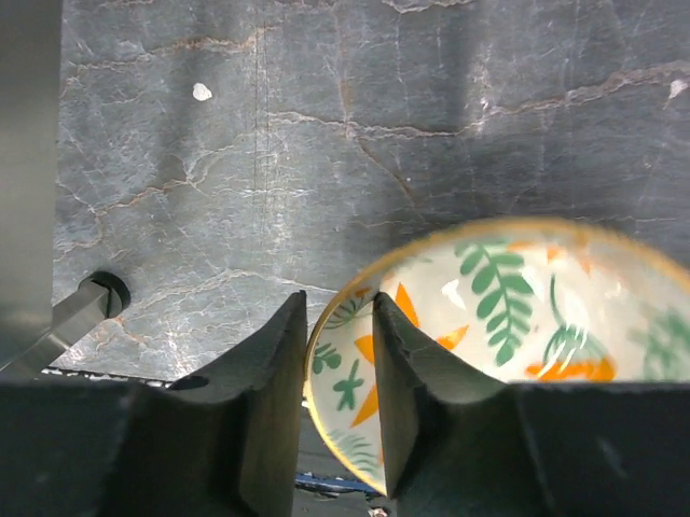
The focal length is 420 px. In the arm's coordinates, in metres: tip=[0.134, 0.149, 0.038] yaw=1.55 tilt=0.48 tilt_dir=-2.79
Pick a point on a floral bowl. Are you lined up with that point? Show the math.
Floral bowl: pixel (540, 301)
Going straight down, the gripper lands at: (339, 307)
Gap right in the picture ≈ 0.071 m
Gap up in the picture ≈ 0.001 m
Picture right, in the arm's axes = (cos(yaw), sin(yaw)) = (cos(1.55), sin(1.55)) = (0.021, 1.000)
Picture up, in the arm's axes = (-sin(yaw), cos(yaw)) = (-1.000, 0.021)
Move = gap right × picture right + gap up × picture up = 0.071 × (0.021, 1.000) + 0.001 × (-1.000, 0.021) = (0.000, 0.071) m
Goal = tip + move = (0.134, 0.149) + (0.000, 0.071) = (0.134, 0.220) m
Distance to move = √(0.000² + 0.071²) = 0.071 m
Lined up (within 0.02 m)? 0.071 ≥ 0.02, so no
